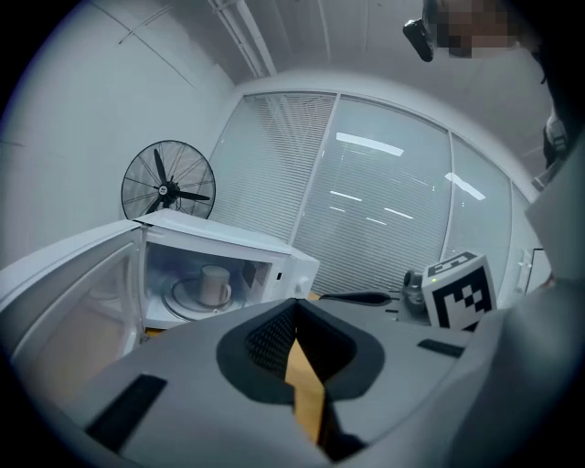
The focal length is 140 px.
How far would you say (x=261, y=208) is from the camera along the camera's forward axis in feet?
3.426

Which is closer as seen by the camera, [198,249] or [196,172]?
[198,249]

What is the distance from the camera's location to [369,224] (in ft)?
2.784

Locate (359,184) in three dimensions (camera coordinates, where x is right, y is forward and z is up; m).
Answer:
(0.452, 0.874, 0.342)

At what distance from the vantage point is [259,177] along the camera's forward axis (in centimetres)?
106.6

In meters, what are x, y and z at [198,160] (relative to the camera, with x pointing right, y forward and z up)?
(-0.741, 0.873, 0.568)

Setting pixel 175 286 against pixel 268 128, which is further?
pixel 268 128

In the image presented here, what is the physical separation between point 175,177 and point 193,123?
0.696m

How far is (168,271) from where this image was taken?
0.368 metres

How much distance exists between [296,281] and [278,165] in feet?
3.130

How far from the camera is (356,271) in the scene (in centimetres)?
85.4

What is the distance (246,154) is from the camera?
111.5 centimetres

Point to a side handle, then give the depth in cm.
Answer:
(228, 293), 33.4 cm

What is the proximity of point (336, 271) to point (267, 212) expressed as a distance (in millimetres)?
660

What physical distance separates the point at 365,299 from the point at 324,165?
0.975 m

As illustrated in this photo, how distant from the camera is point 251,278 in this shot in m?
0.422

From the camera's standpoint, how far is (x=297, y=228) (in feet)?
3.154

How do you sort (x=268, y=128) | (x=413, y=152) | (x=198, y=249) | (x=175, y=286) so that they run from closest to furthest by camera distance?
(x=198, y=249), (x=175, y=286), (x=413, y=152), (x=268, y=128)
